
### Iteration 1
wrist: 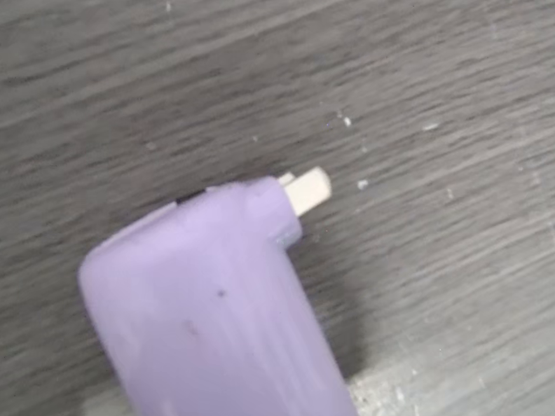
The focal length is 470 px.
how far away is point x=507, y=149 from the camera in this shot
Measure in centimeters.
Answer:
12
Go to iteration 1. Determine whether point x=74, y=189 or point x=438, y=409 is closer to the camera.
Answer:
point x=74, y=189

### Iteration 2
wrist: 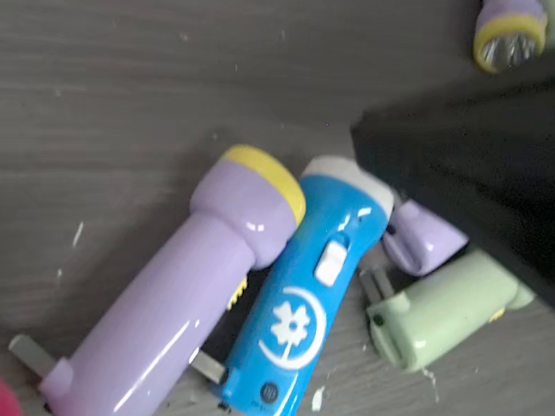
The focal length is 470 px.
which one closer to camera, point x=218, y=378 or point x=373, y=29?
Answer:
point x=218, y=378
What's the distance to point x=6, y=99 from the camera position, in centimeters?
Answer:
19

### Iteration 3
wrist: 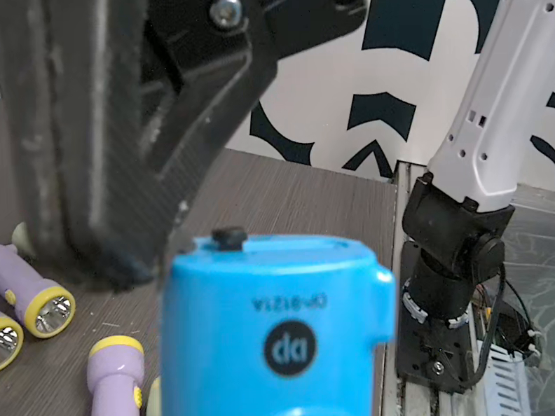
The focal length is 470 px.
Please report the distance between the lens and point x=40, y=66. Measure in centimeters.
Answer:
6
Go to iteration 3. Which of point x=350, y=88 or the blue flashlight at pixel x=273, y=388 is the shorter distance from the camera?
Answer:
blue flashlight at pixel x=273, y=388

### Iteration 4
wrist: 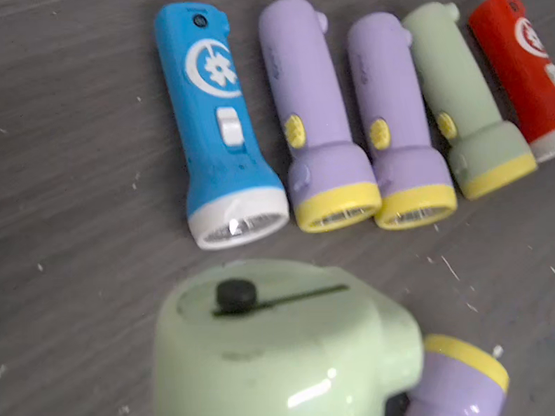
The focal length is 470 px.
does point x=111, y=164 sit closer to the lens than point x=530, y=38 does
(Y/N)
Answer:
Y.
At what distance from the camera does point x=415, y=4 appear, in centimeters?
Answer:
36
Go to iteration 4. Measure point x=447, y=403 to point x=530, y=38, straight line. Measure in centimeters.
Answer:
25
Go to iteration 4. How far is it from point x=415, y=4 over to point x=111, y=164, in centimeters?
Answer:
25
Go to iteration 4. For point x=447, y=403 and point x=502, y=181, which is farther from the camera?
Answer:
point x=502, y=181
